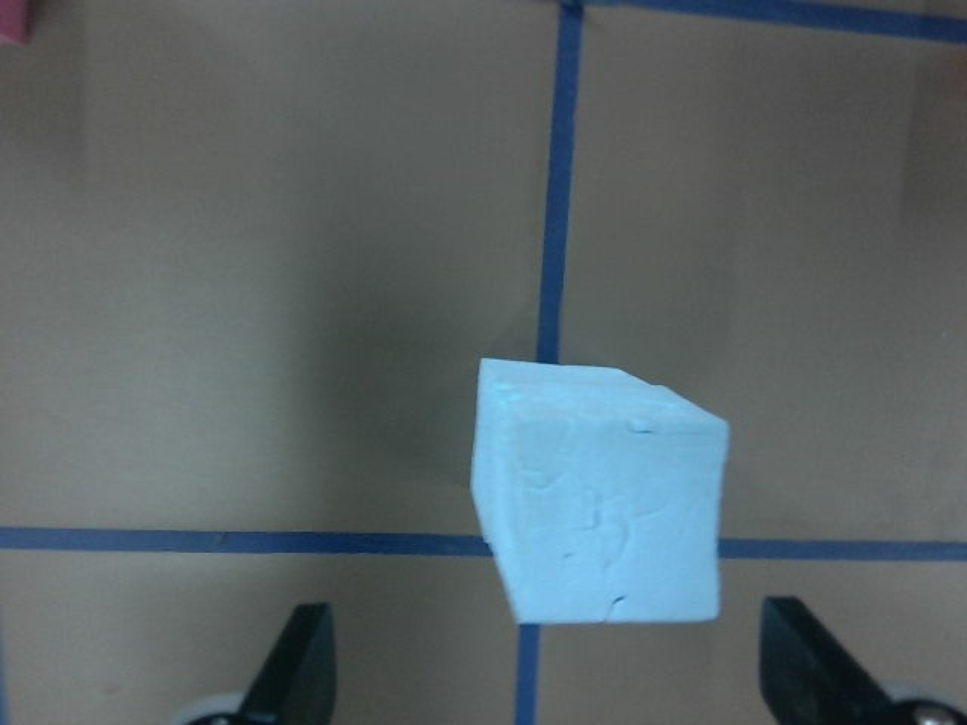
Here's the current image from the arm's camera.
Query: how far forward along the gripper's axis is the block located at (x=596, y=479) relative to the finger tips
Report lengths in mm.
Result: 34
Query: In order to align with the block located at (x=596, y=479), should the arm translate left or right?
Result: right
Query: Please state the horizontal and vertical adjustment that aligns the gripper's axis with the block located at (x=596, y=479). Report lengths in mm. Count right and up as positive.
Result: (17, 23)
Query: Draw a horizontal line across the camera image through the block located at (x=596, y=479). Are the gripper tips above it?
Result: no
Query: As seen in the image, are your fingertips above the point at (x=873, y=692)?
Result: yes
